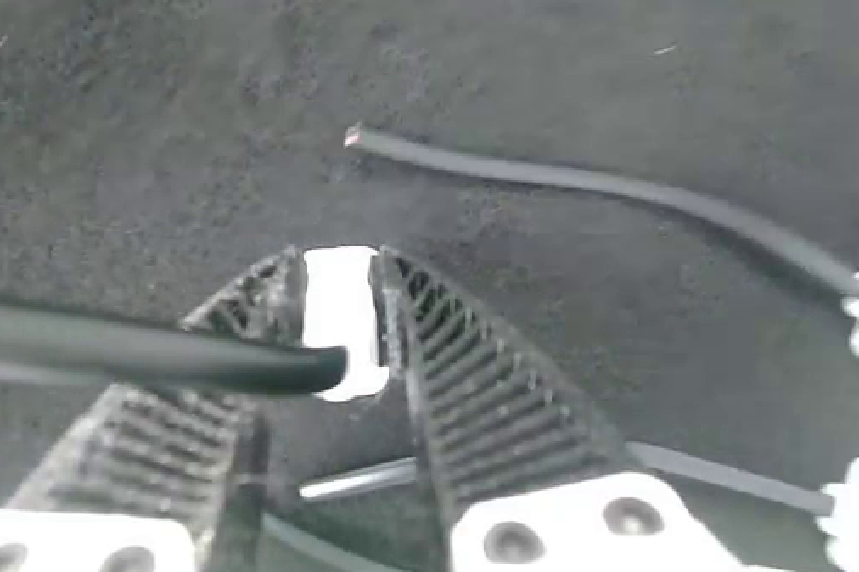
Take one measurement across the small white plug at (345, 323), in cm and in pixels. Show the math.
Real size ≈ 1.1 cm
Opposite edges: (303, 328), (377, 320)
Size in pixels = √((377 − 303)² + (328 − 320)²) = 74 px
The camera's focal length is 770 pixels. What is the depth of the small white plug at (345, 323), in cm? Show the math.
Depth = focal length × real size ÷ size in pixels = 770 × 1.1 ÷ 74 = 11.4 cm
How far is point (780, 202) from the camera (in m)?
0.183
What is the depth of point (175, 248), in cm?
16.3
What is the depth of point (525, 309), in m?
0.174
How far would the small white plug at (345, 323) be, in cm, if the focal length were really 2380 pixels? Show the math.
Depth = focal length × real size ÷ size in pixels = 2380 × 1.1 ÷ 74 = 35.4 cm
